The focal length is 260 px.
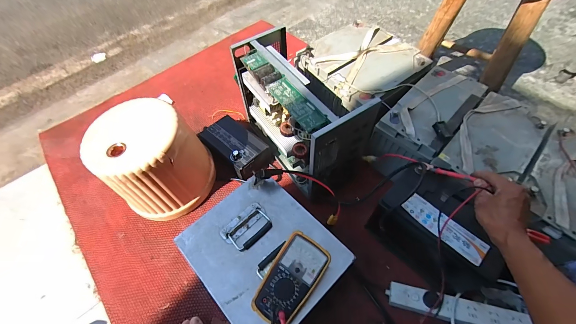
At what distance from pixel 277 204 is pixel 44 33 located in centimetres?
175.1

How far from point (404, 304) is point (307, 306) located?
0.272 metres

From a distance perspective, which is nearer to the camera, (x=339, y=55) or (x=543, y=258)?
(x=543, y=258)

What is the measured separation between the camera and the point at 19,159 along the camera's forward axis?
3.039 ft

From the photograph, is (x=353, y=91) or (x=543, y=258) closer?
(x=543, y=258)

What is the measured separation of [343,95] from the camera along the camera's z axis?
2.534ft

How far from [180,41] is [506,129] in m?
1.466

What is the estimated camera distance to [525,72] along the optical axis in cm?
111.7

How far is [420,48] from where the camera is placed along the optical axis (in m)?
0.885

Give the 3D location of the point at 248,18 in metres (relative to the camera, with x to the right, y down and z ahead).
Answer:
(-0.223, -0.821, 1.464)

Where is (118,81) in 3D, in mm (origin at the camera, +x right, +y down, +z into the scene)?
(-793, -377, 1203)

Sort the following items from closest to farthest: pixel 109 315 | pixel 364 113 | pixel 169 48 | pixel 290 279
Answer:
pixel 290 279 → pixel 364 113 → pixel 109 315 → pixel 169 48

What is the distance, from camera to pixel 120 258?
0.719m

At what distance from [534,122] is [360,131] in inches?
18.68

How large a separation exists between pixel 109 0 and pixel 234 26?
87.0 centimetres

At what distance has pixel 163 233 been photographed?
765 millimetres

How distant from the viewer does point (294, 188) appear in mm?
816

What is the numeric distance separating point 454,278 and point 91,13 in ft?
6.974

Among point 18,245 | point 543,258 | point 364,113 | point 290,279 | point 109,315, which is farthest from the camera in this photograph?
point 18,245

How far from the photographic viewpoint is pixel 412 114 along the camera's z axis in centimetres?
69.5

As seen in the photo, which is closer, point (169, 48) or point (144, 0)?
point (169, 48)

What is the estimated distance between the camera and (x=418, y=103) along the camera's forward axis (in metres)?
0.713

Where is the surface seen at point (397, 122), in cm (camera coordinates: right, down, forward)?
(29.0, -10.5, 68.2)
